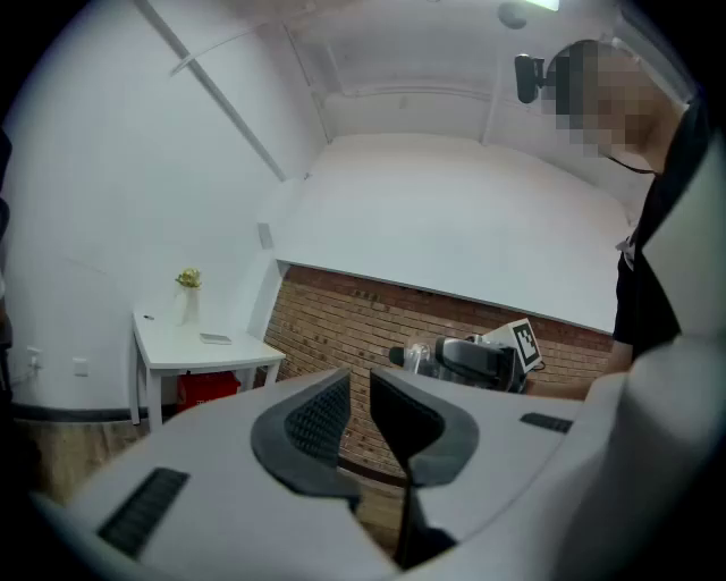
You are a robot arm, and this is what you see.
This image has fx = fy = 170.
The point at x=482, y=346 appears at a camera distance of 0.15 meters.
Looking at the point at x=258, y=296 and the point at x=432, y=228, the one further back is the point at x=258, y=296.
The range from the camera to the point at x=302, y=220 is 1.39 meters.
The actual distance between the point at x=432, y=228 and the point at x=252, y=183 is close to 1.41 meters.
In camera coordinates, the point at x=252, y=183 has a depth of 1.09 meters.
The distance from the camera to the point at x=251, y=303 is 1.24 meters.
